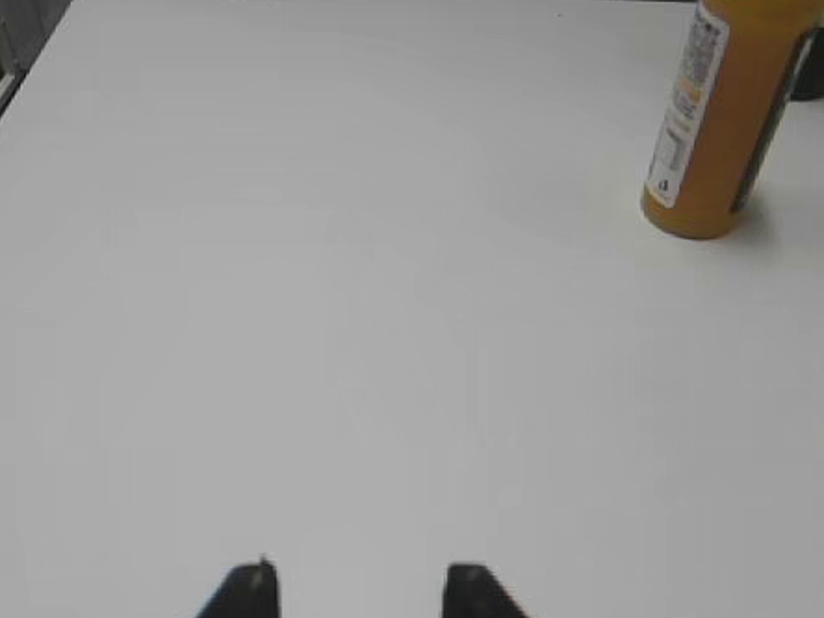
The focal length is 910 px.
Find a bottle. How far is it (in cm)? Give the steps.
Pixel: (756, 19)
Edges: (679, 74), (780, 115)
Size in pixels = sqrt((780 - 679)^2 + (115 - 74)^2) = 109 px
Real size: about 5.1 cm
Distance from the camera = focal length * real size / size in pixels = 910 * 5.1 / 109 = 42.6 cm
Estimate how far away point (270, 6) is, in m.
0.674
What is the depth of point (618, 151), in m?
0.544
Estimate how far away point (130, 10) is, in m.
0.683
